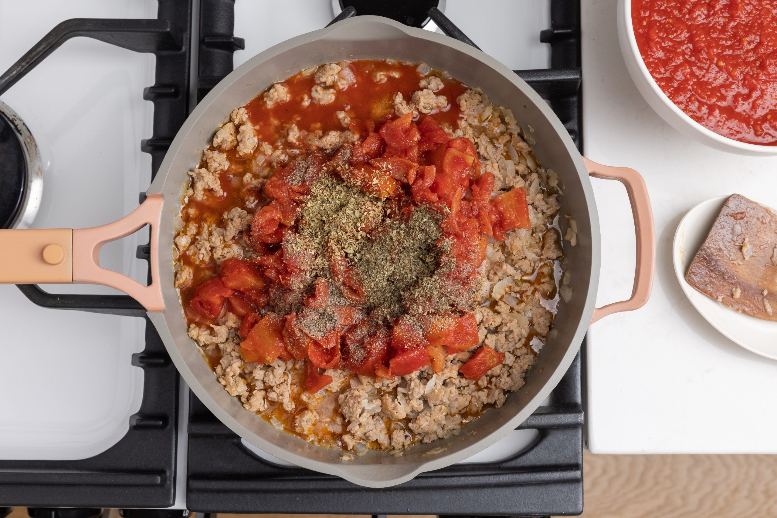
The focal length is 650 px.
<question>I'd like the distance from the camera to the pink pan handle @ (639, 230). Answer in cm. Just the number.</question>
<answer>41.0</answer>
